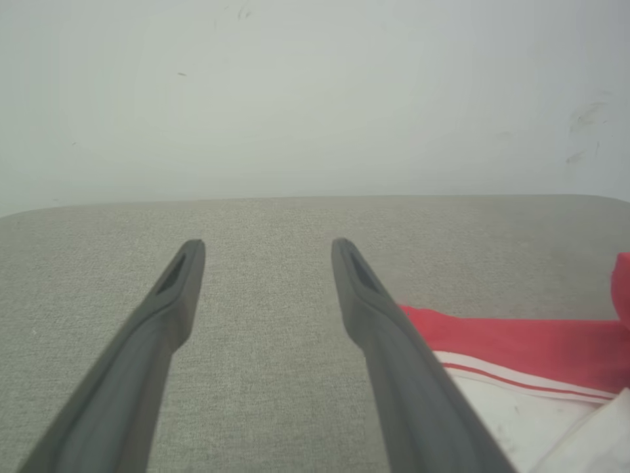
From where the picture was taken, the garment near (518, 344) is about 268 mm away.
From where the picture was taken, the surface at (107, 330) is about 239 mm away.
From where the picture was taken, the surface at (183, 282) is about 83 mm away.
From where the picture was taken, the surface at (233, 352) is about 236 mm away.
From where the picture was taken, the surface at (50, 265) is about 300 mm away.
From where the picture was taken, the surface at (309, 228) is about 403 mm away.
